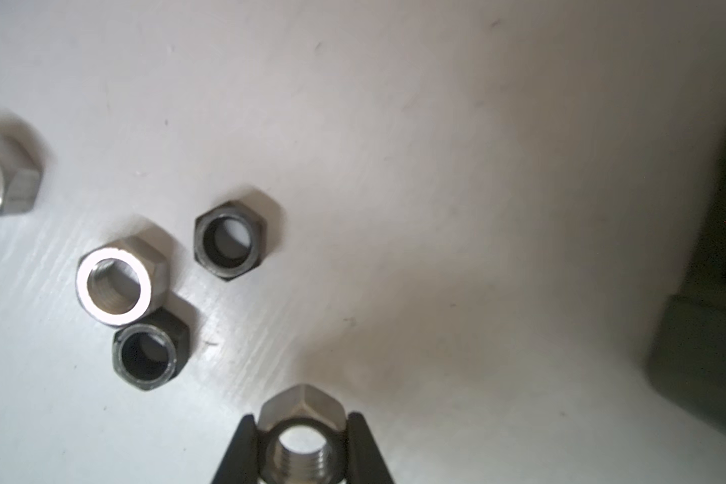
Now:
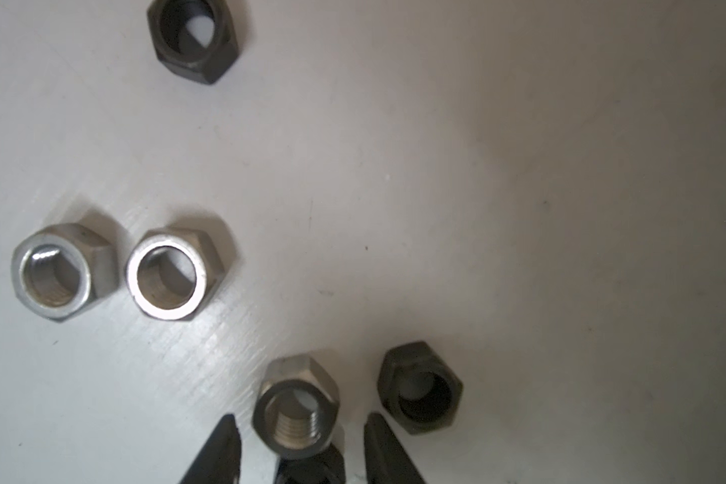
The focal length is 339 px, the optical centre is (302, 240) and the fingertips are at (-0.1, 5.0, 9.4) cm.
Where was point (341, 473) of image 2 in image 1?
[175, 335]
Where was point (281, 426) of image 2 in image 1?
[111, 300]
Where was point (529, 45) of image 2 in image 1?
out of view
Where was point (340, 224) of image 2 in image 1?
[136, 104]
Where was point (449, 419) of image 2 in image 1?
[255, 259]
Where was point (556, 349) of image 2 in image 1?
[359, 184]
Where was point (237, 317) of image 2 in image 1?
[61, 211]
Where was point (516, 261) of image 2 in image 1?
[305, 106]
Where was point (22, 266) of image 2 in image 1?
out of view
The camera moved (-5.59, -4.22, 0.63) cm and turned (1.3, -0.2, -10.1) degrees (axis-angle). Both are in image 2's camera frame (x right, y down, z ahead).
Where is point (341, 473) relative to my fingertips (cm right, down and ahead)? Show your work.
In image 1: (175, 335)
Lens distortion: small
Without the rotation = (175, 335) rotated by (-1.3, 0.2, 10.1) degrees = (160, 319)
Disparity in x = 160 − 341 = -181 px
Pixels from centre = 160 − 302 = -142 px
Depth = (focal length × move right − pixels from centre × move ahead) ÷ disparity = (339 × (-5.59) − (-142) × 0.63) ÷ (-181) = (-1895.01 − (-89.46)) ÷ (-181) = -1805.55 ÷ (-181) = 10.0 cm
Right of the camera ≈ 1.1 cm
Down from the camera ≈ 6.5 cm
Offset = (right, down, depth) − fingertips = (1.1, 6.5, 10.0) − (-0.1, 5.0, 9.4) = (1.2, 1.5, 0.6) cm
Would the fingertips close on that exact spot? maybe
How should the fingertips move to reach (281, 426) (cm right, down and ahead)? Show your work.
In image 1: (111, 300)
Lens distortion: small
Without the rotation = (111, 300) rotated by (-1.3, 0.2, 10.1) degrees = (104, 273)
Disparity in x = 104 − 281 = -177 px
Pixels from centre = 104 − 302 = -198 px
Depth = (focal length × move right − pixels from centre × move ahead) ÷ disparity = (339 × (-5.59) − (-198) × 0.63) ÷ (-177) = (-1895.01 − (-124.74)) ÷ (-177) = -1770.27 ÷ (-177) = 10.0 cm
Right of the camera ≈ -0.7 cm
Down from the camera ≈ 5.1 cm
Offset = (right, down, depth) − fingertips = (-0.7, 5.1, 10.0) − (-0.1, 5.0, 9.4) = (-0.6, 0.1, 0.6) cm
Would the fingertips close on that exact spot? maybe
